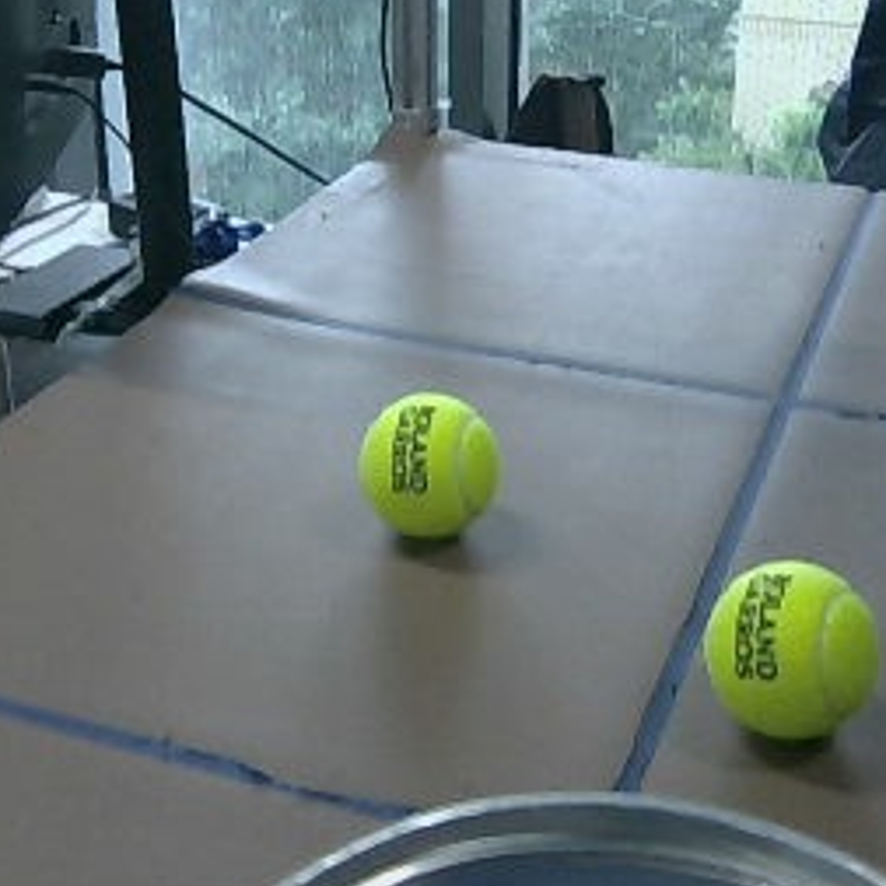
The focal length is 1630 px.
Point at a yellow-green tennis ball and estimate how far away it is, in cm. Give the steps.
Location: (793, 628)
Opposite edges: (791, 562), (791, 740)
Size in the image = 740 - 562 = 178 px
Physical size ≈ 7.0 cm
Distance from the camera = focal length * physical size / size in the image = 1630 * 7.0 / 178 = 64.1 cm
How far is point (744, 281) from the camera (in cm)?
113.7
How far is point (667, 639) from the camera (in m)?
0.73
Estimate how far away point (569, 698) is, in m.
0.68
